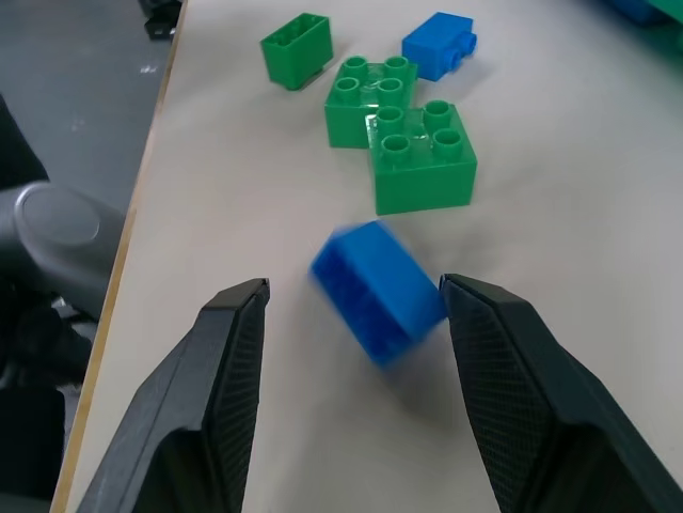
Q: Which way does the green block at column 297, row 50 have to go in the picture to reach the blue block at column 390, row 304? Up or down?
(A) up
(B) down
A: (B)
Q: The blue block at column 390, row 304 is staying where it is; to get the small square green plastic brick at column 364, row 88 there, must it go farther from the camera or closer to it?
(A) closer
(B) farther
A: (A)
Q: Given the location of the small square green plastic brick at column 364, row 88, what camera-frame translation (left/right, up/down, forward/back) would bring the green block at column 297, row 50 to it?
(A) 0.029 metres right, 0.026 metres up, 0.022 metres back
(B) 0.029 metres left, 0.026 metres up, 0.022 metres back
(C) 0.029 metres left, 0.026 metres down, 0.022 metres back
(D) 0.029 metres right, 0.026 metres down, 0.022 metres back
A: (D)
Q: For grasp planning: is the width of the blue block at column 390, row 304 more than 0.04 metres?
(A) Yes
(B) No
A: (B)
